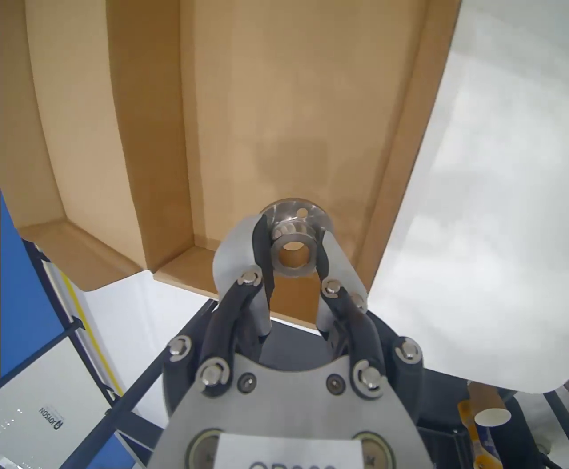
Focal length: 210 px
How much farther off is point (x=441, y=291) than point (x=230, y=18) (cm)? Compared with point (x=230, y=18), point (x=441, y=291) is farther from the lens by 5.2 centimeters.
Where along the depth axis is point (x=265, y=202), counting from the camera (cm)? The distance from the camera to point (x=265, y=202) is 22.1 centimeters.
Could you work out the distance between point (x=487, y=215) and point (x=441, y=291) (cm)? The estimated distance from point (x=441, y=291) to point (x=487, y=215) is 8.6 centimeters.
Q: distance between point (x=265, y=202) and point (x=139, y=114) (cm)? Point (x=265, y=202) and point (x=139, y=114) are 13.3 centimeters apart.
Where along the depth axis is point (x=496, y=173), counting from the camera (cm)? From where the picture was taken, point (x=496, y=173) is about 16.0 centimeters away.
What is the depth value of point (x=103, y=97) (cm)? Point (x=103, y=97) is at a depth of 15.5 centimeters.
